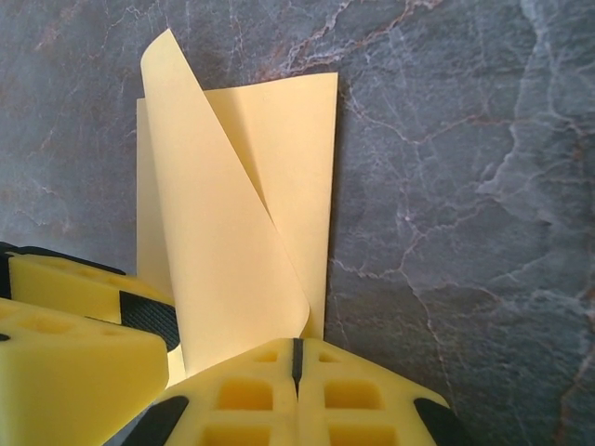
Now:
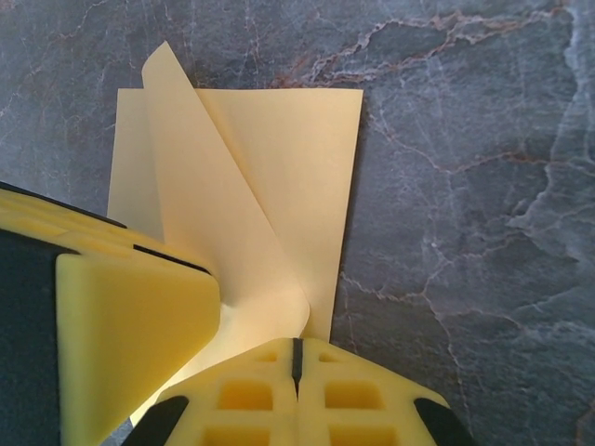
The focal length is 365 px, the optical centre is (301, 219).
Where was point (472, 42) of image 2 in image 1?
[430, 7]
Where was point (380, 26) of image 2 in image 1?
[344, 5]
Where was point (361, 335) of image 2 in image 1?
[346, 315]
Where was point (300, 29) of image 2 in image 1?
[276, 20]
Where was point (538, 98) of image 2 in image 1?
[498, 55]
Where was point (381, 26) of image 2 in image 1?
[345, 5]
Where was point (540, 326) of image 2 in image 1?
[517, 297]
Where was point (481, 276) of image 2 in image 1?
[454, 247]
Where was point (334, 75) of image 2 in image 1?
[307, 60]
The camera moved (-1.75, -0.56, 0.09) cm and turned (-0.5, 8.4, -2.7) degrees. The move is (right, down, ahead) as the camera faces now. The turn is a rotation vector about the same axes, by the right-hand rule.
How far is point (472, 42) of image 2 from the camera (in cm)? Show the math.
In image 1: (430, 7)
Lens distortion: small
Without the rotation = (430, 7) rotated by (0.5, -8.4, 2.7) degrees = (382, 16)
Shift in x = 382 - 472 = -90 px
Pixels from centre = 382 - 301 = 81 px
Depth = (focal length × move right - pixels from centre × move ahead) / shift = (365 × (-1.75) - 81 × 0.09) / (-90) = (-638.75 - 7.29) / (-90) = -646.04 / (-90) = 7.2 cm
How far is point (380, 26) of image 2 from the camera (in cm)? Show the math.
In image 1: (344, 5)
Lens distortion: small
Without the rotation = (344, 5) rotated by (0.5, -8.4, 2.7) degrees = (300, 4)
Shift in x = 300 - 380 = -80 px
Pixels from centre = 300 - 301 = -1 px
Depth = (focal length × move right - pixels from centre × move ahead) / shift = (365 × (-1.75) - (-1) × 0.09) / (-80) = (-638.75 - (-0.09)) / (-80) = -638.66 / (-80) = 8.0 cm
